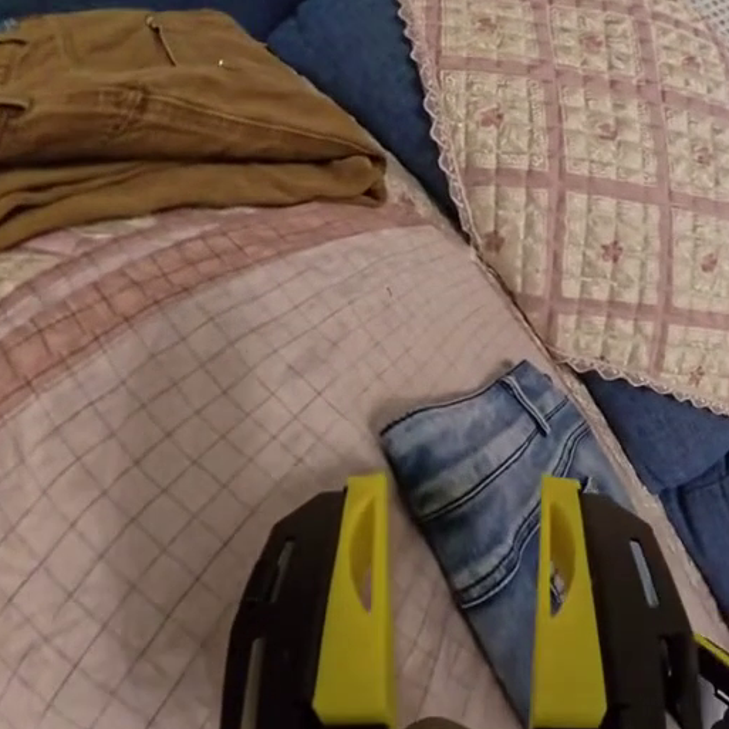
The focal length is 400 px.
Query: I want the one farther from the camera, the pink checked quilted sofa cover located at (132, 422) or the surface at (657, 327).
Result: the surface at (657, 327)
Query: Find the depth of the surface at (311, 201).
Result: 20.5 inches
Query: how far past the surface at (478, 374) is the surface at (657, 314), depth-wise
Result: 4.8 inches
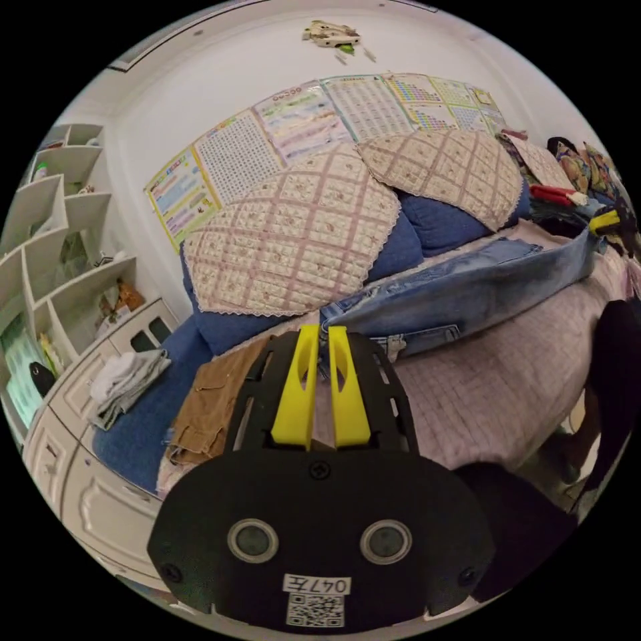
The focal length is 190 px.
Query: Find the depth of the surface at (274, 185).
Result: 36.1 inches
